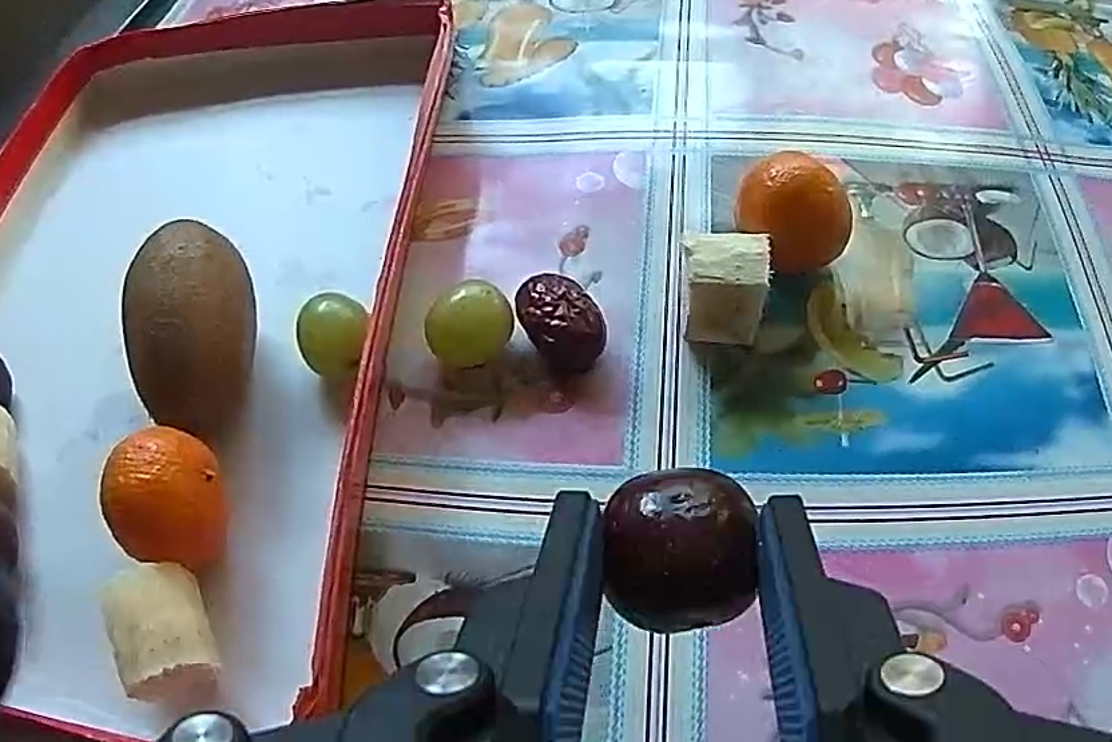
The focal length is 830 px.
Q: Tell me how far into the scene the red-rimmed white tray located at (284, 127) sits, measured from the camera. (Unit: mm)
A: About 295 millimetres from the camera.
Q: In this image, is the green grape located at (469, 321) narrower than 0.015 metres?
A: No.
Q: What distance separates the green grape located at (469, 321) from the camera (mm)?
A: The green grape located at (469, 321) sits about 218 millimetres away.
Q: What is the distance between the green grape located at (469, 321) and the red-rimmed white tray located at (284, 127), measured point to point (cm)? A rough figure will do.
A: I'd say 15 centimetres.
